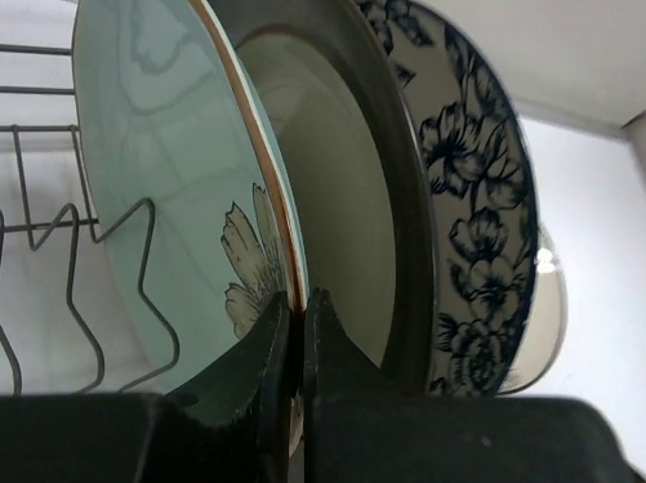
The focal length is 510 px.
- 3D distance between the surface at (195, 138) and the pale green plate at pixel (150, 143): 0.037 m
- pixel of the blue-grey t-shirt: not in view
- floral patterned plate pixel: (472, 180)
